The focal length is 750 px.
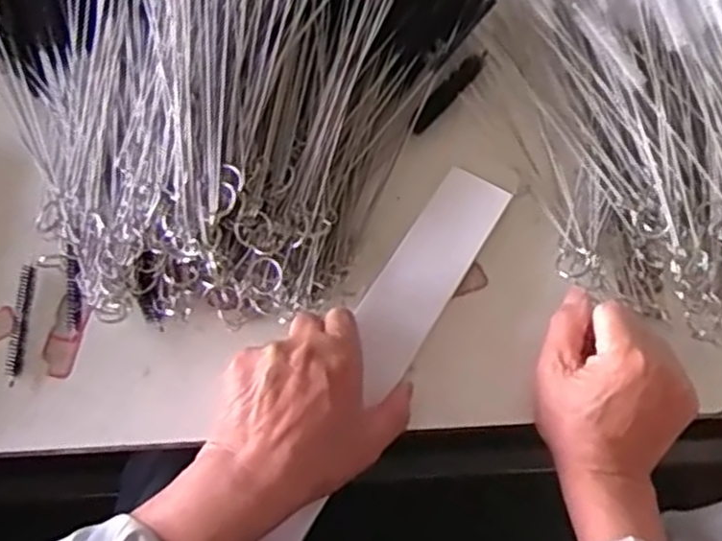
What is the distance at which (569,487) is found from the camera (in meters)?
0.468

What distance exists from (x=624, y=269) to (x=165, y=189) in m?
0.329

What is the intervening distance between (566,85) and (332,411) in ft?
1.124

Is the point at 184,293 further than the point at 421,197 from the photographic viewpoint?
No

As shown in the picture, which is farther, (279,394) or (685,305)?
(685,305)

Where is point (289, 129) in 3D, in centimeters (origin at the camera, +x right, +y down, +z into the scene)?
(-5.0, -9.9, 52.8)

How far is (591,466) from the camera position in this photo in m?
0.462

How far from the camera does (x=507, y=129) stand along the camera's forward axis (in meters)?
0.594

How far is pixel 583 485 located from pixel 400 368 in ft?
0.442

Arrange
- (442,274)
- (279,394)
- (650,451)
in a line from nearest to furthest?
1. (279,394)
2. (650,451)
3. (442,274)

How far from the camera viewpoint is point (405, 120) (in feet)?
1.893

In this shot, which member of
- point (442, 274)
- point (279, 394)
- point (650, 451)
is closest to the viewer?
point (279, 394)

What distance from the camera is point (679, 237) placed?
54.3 centimetres

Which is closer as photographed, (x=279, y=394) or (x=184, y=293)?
(x=279, y=394)

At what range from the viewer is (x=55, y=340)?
521 mm

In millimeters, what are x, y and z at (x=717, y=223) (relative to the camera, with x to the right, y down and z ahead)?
(256, -33, 544)

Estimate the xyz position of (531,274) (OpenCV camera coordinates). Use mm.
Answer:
(126, 3, 561)

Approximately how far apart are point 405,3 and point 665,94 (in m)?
0.212

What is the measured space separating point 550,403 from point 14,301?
1.220 ft

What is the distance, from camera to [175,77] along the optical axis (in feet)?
1.709

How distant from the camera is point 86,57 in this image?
556 millimetres

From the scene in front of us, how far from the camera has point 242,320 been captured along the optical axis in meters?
0.530

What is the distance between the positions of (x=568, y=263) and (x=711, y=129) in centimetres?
15.7
